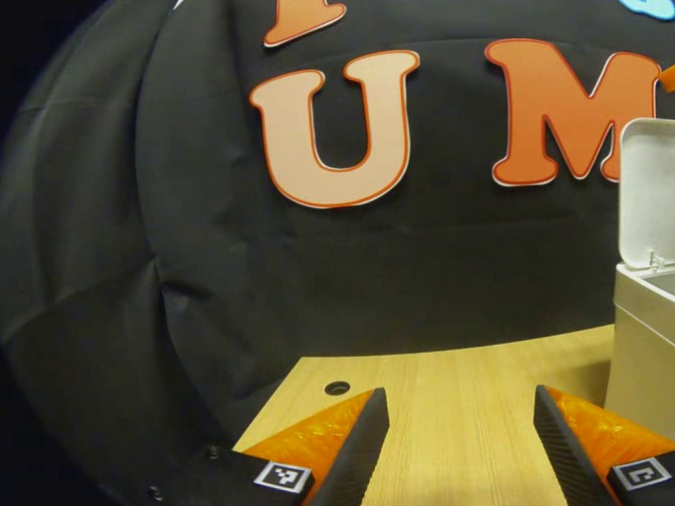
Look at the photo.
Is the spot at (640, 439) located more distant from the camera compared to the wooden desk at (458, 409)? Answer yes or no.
No.
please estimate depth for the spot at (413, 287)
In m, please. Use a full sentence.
In this image, the depth of the spot at (413, 287) is roughly 0.469 m.
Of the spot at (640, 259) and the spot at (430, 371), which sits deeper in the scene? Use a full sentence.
Seen from the camera, of the spot at (640, 259) and the spot at (430, 371) the further one is the spot at (430, 371).
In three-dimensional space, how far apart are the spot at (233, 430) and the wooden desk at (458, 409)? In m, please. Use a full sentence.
From the spot at (233, 430) to the wooden desk at (458, 409) it is 0.460 m.
